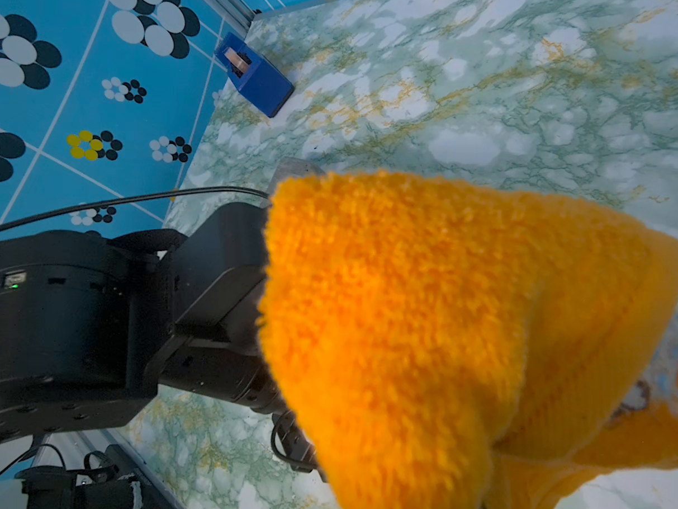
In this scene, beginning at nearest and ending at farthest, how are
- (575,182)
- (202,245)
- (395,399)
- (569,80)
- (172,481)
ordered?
(395,399)
(202,245)
(575,182)
(569,80)
(172,481)

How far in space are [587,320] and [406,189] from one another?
0.123ft

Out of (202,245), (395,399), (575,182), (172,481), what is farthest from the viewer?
(172,481)

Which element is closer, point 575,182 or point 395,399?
point 395,399

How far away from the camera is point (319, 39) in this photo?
24.37 inches

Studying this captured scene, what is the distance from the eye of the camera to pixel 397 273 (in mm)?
56

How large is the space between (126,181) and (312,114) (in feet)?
1.270

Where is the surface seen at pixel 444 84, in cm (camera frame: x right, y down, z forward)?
(12.7, -18.6, 42.5)

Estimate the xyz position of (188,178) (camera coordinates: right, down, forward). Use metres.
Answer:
(-0.255, -0.125, 0.719)

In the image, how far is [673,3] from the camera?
291mm

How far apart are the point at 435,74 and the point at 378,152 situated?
11.0 centimetres

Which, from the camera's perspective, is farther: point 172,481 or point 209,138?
point 209,138

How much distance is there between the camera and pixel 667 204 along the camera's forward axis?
25.2 centimetres

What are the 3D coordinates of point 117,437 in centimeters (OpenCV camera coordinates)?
(-30.8, 24.4, 60.2)

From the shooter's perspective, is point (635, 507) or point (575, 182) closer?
point (635, 507)

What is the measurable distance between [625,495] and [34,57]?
872mm

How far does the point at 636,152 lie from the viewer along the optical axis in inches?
10.85

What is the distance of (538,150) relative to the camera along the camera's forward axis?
1.081 feet

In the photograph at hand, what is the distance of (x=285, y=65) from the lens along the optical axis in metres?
0.654

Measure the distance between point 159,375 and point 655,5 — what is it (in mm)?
473

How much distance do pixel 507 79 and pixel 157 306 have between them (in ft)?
1.237

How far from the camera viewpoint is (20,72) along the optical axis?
64.0cm

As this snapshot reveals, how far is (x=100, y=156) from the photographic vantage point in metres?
0.717
